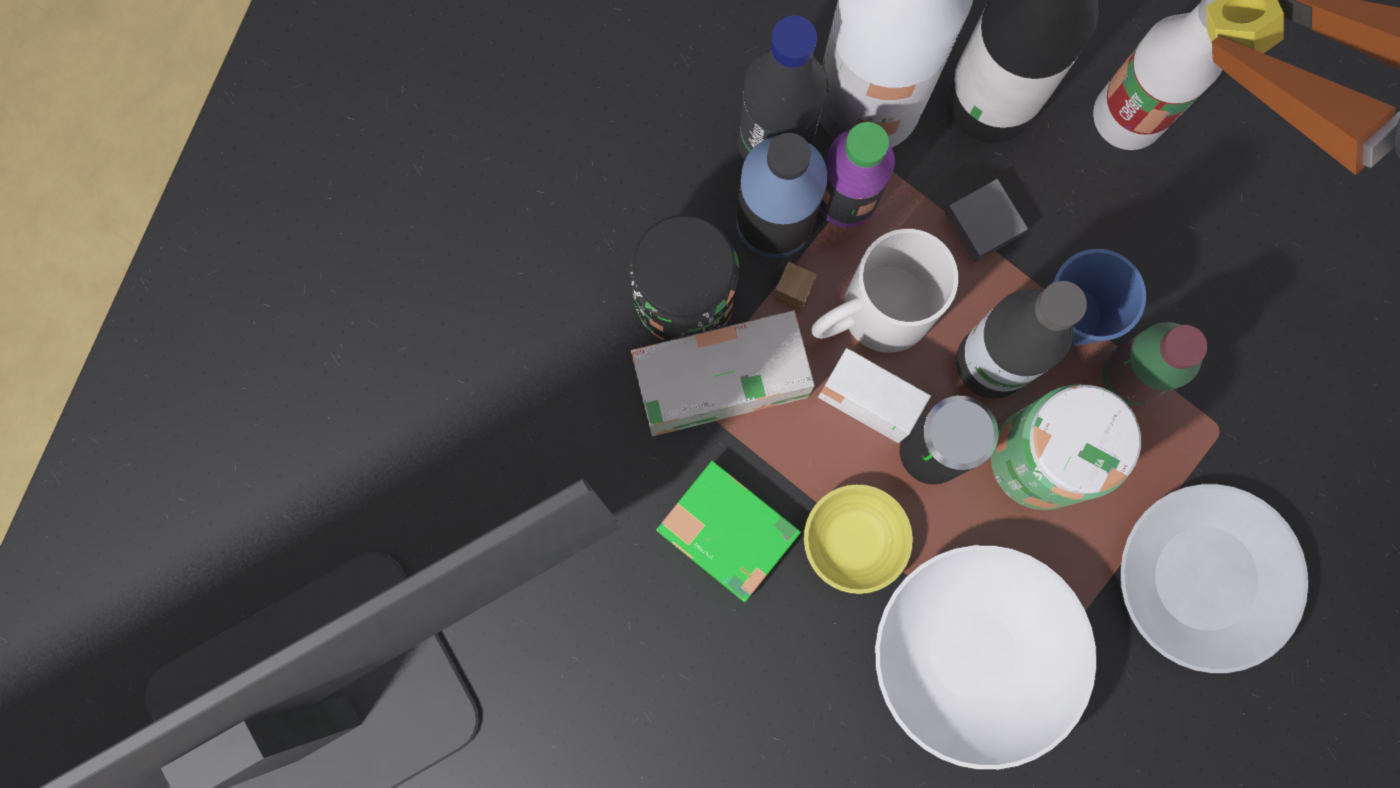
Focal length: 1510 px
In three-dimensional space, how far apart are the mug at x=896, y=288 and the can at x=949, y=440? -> 0.190 m
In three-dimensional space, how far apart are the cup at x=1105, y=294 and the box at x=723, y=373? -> 0.315 m
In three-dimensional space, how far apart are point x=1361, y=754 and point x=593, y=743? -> 0.595 m
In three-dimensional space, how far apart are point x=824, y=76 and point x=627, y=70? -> 0.214 m
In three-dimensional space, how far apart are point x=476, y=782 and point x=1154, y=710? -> 0.528 m
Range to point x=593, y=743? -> 1.170 m
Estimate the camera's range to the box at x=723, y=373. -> 1.142 m
